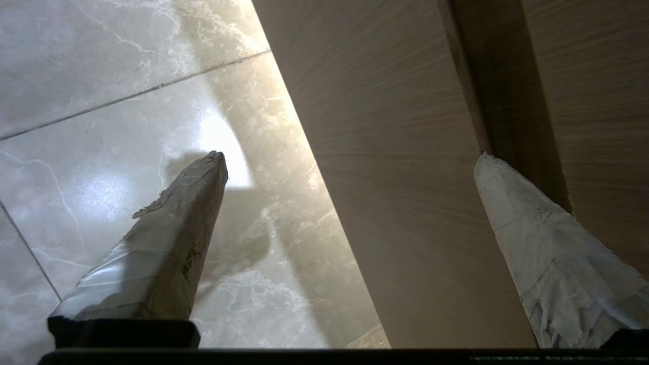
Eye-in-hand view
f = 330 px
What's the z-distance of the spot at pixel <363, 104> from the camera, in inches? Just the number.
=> 8
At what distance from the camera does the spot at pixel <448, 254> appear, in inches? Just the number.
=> 8
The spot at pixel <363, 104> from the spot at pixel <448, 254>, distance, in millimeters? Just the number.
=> 108
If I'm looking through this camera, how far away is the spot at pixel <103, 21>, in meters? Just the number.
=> 0.49
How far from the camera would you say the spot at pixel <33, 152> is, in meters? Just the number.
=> 0.48
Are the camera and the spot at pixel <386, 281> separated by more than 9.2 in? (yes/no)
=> Yes
